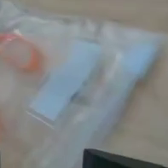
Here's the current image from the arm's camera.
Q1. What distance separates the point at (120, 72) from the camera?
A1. ~0.146 m

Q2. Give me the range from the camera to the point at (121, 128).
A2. ~0.133 m

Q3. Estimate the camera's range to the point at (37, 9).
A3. ~0.192 m

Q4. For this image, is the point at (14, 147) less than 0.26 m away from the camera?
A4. yes

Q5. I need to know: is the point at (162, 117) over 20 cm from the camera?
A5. no

